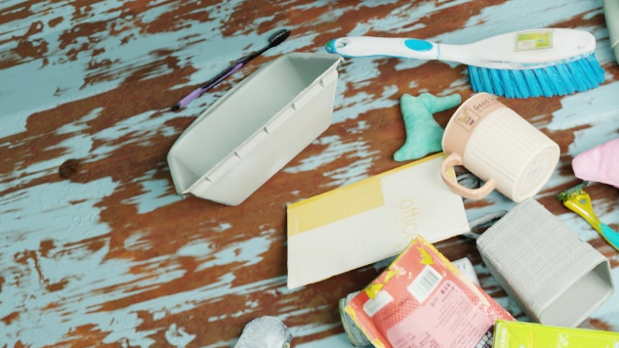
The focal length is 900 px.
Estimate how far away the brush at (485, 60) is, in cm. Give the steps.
Edges: (327, 51), (595, 39)
Real size across the line of sight ≈ 31.3 cm
Apparent size = √((595 − 327)² + (51 − 39)²) = 268 px
Depth = focal length × real size / apparent size = 900 × 31.3 / 268 = 105.1 cm
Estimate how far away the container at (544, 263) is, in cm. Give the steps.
Edges: (500, 219), (591, 314)
Real size across the line of sight ≈ 13.5 cm
Apparent size = √((591 − 500)² + (314 − 219)²) = 132 px
Depth = focal length × real size / apparent size = 900 × 13.5 / 132 = 92.0 cm
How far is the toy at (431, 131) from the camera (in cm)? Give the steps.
Edges: (423, 92), (423, 157)
Real size across the line of sight ≈ 7.7 cm
Apparent size = 157 − 92 = 65 px
Depth = focal length × real size / apparent size = 900 × 7.7 / 65 = 106.6 cm
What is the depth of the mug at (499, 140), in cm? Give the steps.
Edges: (449, 119), (541, 189)
Real size across the line of sight ≈ 12.8 cm
Apparent size = √((541 − 449)² + (189 − 119)²) = 116 px
Depth = focal length × real size / apparent size = 900 × 12.8 / 116 = 99.3 cm
